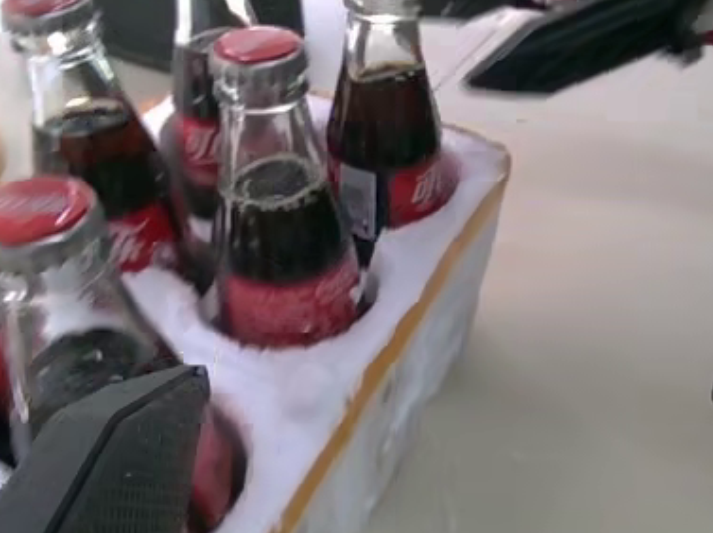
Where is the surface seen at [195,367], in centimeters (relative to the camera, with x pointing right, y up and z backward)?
(-2.2, -1.4, -10.1)

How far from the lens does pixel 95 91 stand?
0.269m

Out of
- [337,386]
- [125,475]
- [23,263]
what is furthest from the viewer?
[337,386]

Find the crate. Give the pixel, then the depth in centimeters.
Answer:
(360, 428), 24.4 centimeters

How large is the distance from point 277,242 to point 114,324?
0.072m

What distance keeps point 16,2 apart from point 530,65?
0.544ft

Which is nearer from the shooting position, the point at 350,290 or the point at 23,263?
the point at 23,263

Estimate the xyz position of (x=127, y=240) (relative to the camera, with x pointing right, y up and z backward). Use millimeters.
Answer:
(-83, 9, -277)

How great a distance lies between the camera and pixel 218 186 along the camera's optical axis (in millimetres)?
244

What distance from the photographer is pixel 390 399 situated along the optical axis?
0.880ft

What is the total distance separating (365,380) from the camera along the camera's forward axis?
24.0cm

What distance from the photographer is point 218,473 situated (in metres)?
0.207

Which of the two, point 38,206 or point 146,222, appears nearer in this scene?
point 38,206

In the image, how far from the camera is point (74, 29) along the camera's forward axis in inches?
9.99

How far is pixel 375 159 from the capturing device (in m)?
0.290

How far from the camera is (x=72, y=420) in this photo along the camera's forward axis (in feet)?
0.247
